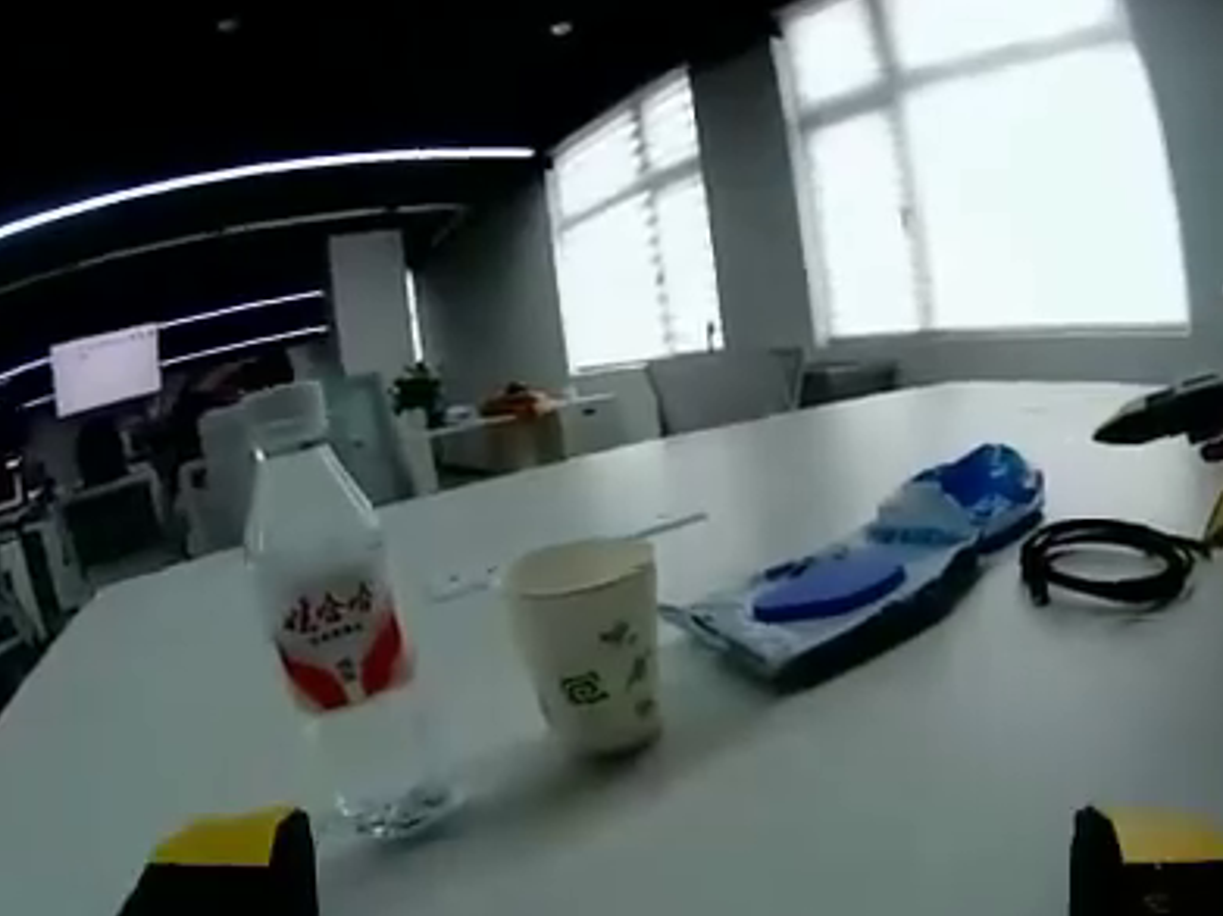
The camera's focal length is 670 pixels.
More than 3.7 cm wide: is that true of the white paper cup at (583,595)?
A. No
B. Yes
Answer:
B
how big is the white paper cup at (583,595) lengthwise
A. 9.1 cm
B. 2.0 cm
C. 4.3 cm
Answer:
A
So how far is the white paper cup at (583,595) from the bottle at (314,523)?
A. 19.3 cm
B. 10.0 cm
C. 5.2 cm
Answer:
B
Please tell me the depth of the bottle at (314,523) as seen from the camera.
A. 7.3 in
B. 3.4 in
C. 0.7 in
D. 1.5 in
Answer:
A
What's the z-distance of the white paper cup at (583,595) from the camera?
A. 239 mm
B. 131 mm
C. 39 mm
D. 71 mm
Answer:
A
